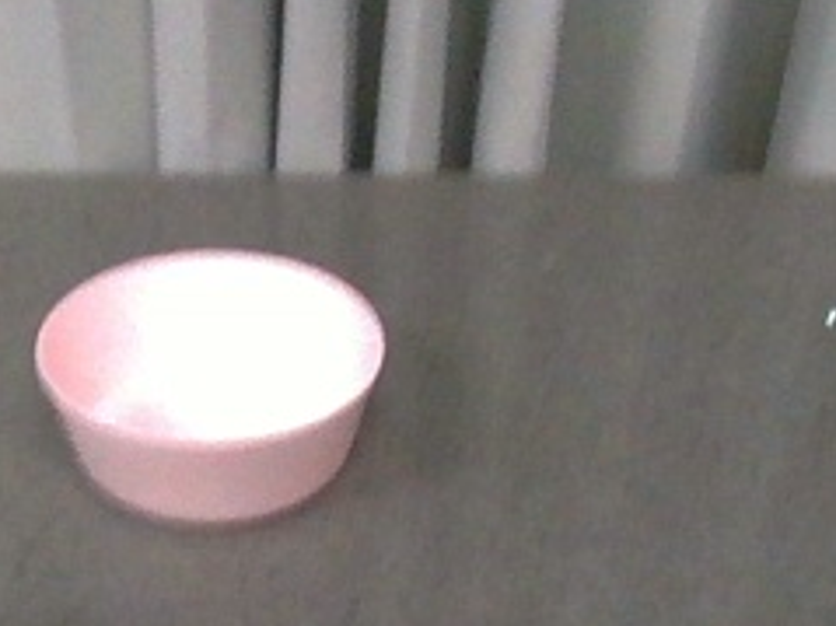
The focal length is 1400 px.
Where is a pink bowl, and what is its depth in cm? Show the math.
Pixel: (204, 375)
Edges: (47, 388), (369, 388)
Span in the image = 369 - 47 = 322 px
Actual span ~ 11.3 cm
Depth = focal length * actual span / span in the image = 1400 * 11.3 / 322 = 49.1 cm
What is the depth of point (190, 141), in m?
0.705
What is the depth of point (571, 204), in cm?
69.8
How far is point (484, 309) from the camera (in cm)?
60.9
